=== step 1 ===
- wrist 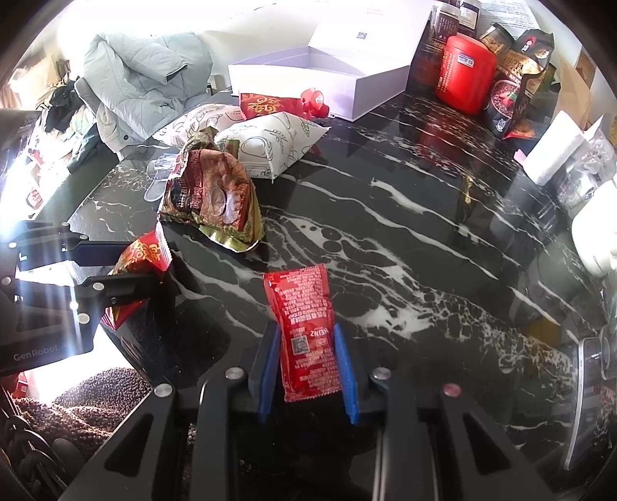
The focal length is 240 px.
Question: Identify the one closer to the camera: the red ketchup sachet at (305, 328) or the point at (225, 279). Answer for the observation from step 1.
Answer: red ketchup sachet at (305, 328)

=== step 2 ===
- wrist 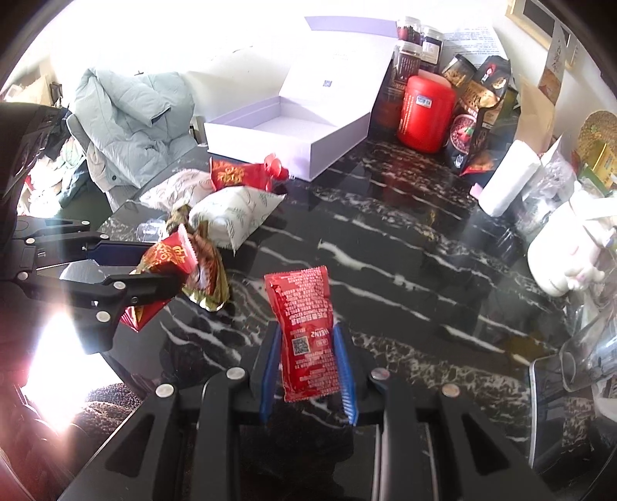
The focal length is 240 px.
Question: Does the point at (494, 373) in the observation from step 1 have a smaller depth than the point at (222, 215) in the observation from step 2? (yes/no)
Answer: Yes

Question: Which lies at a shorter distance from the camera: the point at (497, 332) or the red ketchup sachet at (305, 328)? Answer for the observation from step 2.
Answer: red ketchup sachet at (305, 328)

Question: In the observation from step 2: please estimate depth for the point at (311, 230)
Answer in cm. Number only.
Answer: 26.0

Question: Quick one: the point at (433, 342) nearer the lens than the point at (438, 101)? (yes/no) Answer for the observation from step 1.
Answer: Yes

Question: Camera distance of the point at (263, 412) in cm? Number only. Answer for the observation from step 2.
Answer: 6.4

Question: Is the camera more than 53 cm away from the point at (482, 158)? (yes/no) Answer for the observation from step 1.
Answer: No

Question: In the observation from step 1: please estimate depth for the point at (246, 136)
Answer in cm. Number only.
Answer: 15.2

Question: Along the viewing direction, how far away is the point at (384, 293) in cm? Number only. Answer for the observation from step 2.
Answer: 21.4

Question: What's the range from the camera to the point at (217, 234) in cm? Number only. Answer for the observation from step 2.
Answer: 20.6

